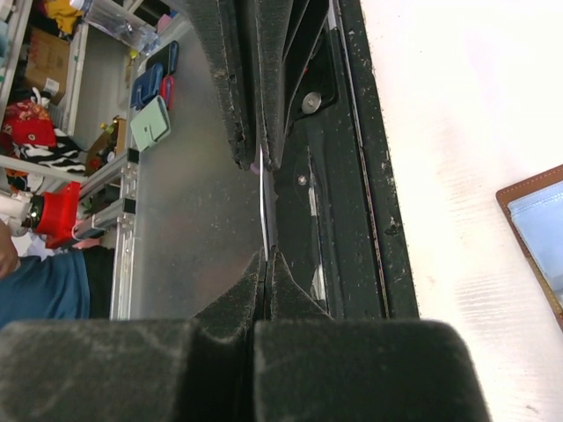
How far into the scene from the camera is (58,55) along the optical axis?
6.962 feet

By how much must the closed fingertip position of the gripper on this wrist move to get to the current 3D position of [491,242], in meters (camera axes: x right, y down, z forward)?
(0.177, 0.005, 0.134)

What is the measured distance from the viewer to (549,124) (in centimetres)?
27.2

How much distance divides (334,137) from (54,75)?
92.82 inches

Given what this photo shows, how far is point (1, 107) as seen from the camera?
1791mm

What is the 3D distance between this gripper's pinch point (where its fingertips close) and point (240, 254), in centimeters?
33.8

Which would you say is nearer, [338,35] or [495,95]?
[495,95]

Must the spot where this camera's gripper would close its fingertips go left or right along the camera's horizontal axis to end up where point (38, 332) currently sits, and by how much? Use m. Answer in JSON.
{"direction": "left", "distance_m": 0.018}

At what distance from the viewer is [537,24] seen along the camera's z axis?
0.293 meters

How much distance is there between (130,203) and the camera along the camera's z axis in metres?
0.724

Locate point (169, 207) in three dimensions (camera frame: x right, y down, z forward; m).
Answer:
(-0.210, -0.011, 0.632)

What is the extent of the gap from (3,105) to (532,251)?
2351 millimetres

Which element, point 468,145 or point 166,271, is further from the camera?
point 166,271

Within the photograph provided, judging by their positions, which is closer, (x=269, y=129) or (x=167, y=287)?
(x=269, y=129)

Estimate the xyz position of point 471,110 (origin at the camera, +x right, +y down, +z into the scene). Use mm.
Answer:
(172, -94, 315)

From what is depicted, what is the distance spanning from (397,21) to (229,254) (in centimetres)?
36.2

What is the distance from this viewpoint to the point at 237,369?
5.1 centimetres

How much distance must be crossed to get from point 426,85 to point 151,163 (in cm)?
55.5

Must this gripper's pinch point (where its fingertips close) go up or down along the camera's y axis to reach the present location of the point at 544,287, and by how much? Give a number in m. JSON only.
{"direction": "down", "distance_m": 0.036}

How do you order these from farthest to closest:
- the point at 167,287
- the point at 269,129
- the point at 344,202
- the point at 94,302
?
the point at 94,302 → the point at 167,287 → the point at 344,202 → the point at 269,129

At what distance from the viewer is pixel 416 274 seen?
0.318m

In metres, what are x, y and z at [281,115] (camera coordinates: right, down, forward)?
(-0.001, -0.035, 0.125)

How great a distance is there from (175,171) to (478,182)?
20.00 inches

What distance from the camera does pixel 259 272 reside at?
115mm

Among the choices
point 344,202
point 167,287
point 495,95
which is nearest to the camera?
point 495,95

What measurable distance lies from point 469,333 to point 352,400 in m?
0.302

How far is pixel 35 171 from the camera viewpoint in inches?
74.05
